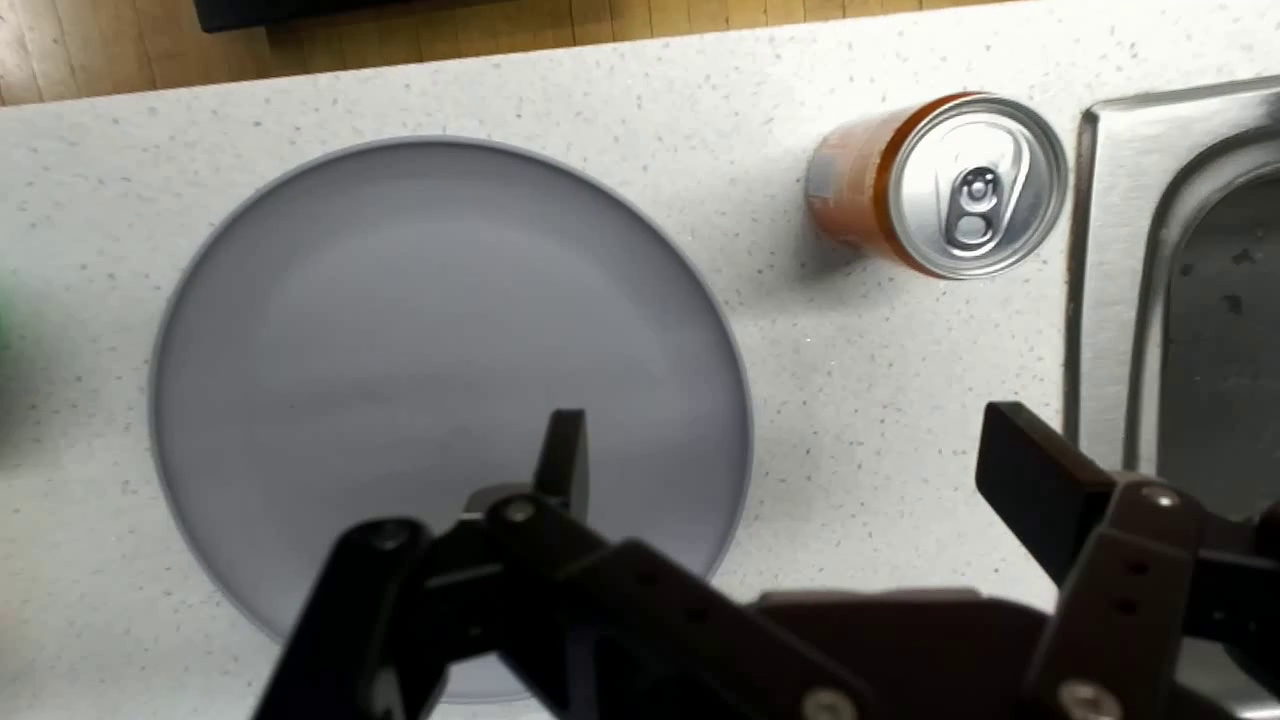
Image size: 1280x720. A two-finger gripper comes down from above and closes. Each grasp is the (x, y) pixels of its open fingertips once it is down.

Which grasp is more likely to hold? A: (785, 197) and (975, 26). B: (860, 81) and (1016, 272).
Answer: B

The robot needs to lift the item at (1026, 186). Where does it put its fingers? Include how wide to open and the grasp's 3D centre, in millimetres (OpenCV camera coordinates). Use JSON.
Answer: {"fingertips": [[921, 298], [948, 68]], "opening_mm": 75, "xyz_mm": [96, -55, 245]}

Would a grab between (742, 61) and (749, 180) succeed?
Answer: No

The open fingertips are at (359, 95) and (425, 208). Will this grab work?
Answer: Yes

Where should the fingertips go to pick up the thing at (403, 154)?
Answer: [[444, 118], [459, 184]]

